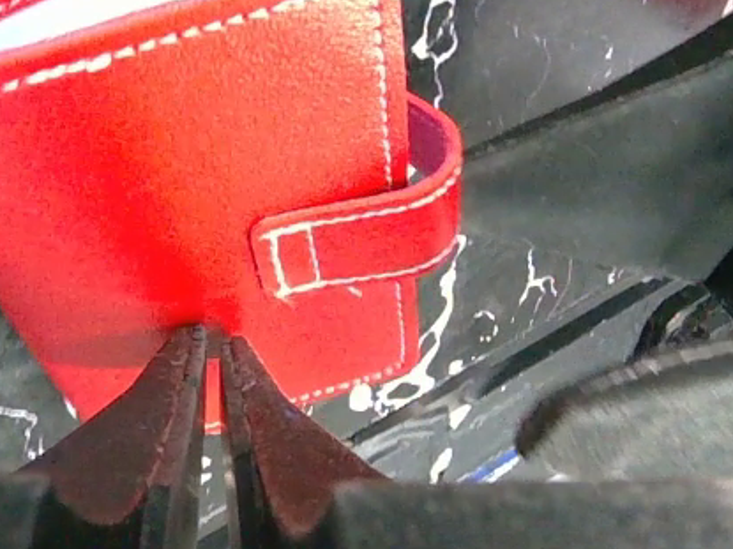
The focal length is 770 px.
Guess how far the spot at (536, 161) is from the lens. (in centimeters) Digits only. 16.6
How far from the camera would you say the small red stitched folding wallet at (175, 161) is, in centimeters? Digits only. 11.1
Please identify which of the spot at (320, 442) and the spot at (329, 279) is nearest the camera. spot at (320, 442)
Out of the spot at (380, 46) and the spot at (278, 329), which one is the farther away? spot at (278, 329)
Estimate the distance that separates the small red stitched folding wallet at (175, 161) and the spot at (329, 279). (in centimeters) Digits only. 3.9
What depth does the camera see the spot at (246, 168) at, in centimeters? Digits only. 11.6
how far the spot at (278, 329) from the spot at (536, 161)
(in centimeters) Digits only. 6.4
